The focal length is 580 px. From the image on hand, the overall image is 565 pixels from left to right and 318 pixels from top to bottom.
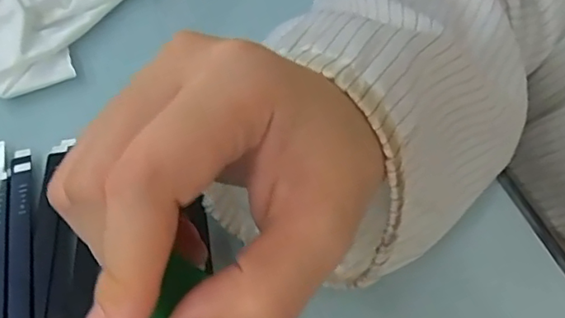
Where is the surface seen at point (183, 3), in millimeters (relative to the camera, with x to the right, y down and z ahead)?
(-157, -243, 880)

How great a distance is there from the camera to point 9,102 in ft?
1.04

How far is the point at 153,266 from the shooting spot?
0.14m

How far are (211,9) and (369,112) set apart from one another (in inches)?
30.85

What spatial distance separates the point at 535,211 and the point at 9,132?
0.30 m

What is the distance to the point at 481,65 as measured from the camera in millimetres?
267

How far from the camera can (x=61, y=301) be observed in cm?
24.0

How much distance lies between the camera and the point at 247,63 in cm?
15.0

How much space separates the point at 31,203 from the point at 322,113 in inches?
6.75

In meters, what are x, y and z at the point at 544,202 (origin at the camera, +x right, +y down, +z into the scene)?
(0.140, 0.023, 0.344)

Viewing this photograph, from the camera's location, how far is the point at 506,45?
0.901 feet

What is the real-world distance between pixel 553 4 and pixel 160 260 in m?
0.26

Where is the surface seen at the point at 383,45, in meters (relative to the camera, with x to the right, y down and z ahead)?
(0.033, -0.039, 0.202)

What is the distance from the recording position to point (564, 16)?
1.023 feet

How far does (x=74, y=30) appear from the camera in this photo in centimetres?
35.5

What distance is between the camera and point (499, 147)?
271mm
